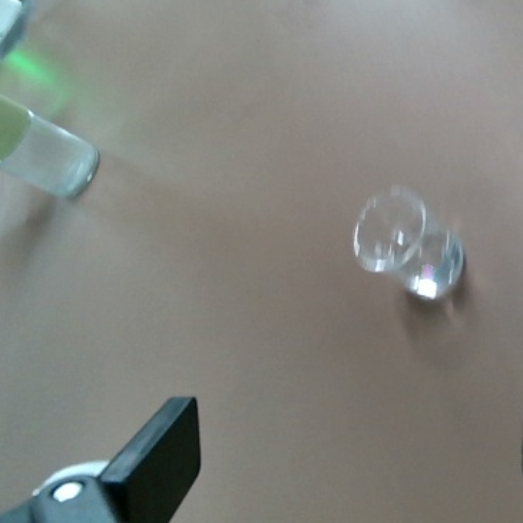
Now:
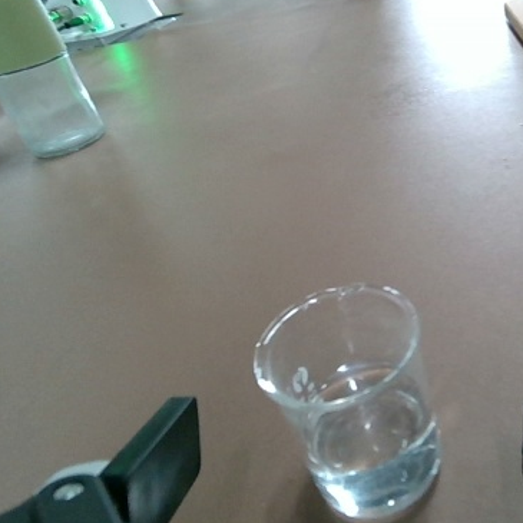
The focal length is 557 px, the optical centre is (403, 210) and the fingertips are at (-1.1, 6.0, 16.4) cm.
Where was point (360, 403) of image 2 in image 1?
[416, 249]
